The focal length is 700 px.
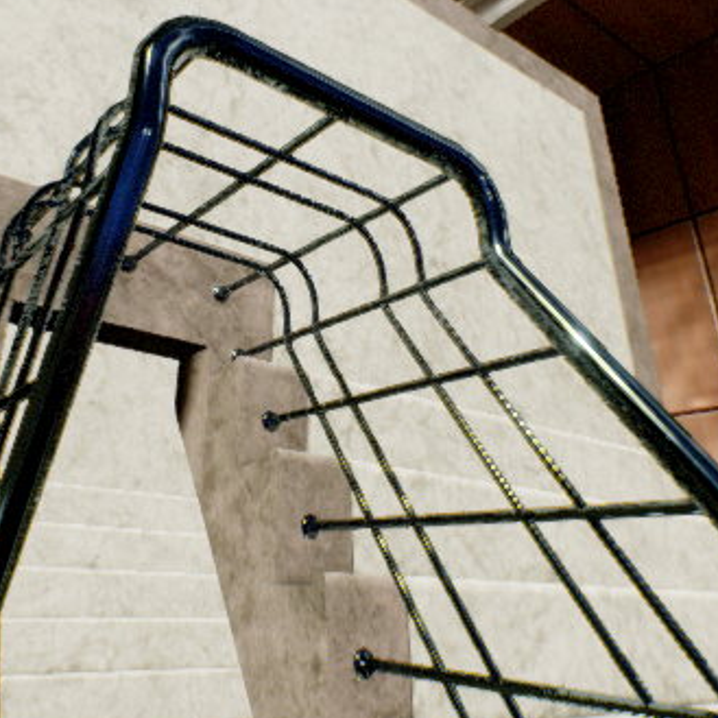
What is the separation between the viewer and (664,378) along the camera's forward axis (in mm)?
3946

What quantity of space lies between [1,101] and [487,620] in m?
1.84

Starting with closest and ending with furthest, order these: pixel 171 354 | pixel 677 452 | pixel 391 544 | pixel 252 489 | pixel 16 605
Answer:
pixel 677 452 < pixel 252 489 < pixel 391 544 < pixel 171 354 < pixel 16 605

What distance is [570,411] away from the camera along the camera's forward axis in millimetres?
3331

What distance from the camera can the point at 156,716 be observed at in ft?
14.5

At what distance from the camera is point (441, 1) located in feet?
11.5

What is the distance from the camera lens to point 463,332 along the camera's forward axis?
2.94 meters

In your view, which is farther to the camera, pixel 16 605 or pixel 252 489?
pixel 16 605

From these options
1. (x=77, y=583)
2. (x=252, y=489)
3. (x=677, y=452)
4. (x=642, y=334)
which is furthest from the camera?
(x=77, y=583)

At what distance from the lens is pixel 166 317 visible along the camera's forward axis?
1990mm

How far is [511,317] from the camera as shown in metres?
3.20

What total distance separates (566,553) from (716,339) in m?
1.89

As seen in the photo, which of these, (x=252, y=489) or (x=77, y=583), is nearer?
(x=252, y=489)

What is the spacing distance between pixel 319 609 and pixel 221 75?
1.76 meters

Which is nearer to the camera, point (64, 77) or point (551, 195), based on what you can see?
point (64, 77)

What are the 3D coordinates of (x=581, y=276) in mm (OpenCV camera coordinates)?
(1100, -449, 3720)

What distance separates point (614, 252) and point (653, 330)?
46cm

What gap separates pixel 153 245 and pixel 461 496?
1.13 m

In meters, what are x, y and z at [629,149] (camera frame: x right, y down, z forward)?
(1.57, -1.27, 4.26)

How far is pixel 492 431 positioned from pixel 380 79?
5.08ft

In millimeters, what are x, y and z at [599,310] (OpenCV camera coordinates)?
(1180, -275, 3746)

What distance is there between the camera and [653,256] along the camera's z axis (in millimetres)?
4074

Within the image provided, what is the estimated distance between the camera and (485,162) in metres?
3.38
